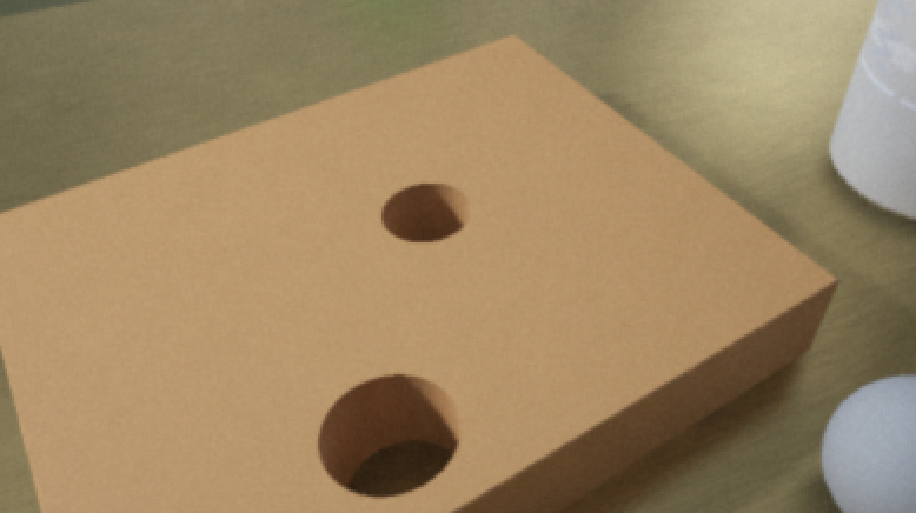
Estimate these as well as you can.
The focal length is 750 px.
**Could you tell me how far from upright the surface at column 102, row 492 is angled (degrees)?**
roughly 90°

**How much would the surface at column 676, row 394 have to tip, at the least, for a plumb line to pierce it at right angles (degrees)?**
roughly 89°

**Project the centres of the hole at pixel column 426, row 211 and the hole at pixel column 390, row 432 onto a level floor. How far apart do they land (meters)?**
roughly 0.081 m

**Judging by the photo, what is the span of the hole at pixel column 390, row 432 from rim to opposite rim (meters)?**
roughly 0.035 m

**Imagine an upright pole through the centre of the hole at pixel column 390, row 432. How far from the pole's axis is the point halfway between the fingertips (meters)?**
roughly 0.057 m

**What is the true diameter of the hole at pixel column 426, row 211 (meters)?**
roughly 0.028 m

